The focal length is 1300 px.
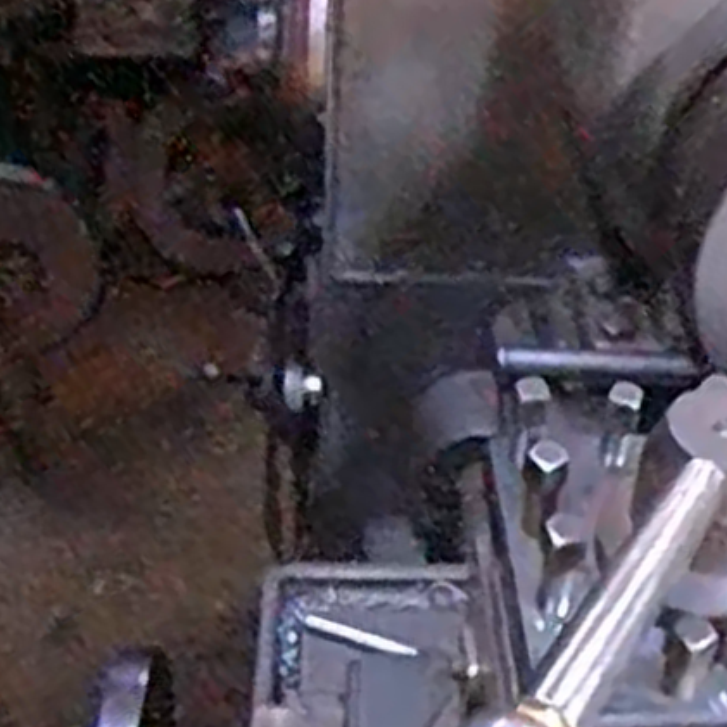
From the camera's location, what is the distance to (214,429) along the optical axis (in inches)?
81.59

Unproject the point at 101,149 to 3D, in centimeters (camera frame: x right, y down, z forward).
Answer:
(-44.5, -36.6, 221.3)

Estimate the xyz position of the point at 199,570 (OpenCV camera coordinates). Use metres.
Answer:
(-0.221, 0.279, 1.781)

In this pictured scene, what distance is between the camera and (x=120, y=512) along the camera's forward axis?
1.974 m

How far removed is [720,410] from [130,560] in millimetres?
1526

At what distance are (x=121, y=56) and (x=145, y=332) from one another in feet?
1.514

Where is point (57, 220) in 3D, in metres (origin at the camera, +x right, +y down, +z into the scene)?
(-0.506, -0.240, 2.168)

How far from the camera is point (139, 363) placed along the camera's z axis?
209.9 centimetres

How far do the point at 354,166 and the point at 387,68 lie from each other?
8.5 cm

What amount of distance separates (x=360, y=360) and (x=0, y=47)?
1.295m

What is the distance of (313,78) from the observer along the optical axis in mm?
944

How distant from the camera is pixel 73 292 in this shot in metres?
2.153

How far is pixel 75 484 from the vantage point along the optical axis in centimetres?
197.4

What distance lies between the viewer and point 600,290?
939 mm

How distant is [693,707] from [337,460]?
2.425 feet

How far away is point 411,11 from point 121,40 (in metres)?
1.388

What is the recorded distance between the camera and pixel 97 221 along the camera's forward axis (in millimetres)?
2172

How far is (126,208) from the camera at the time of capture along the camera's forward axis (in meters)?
2.213
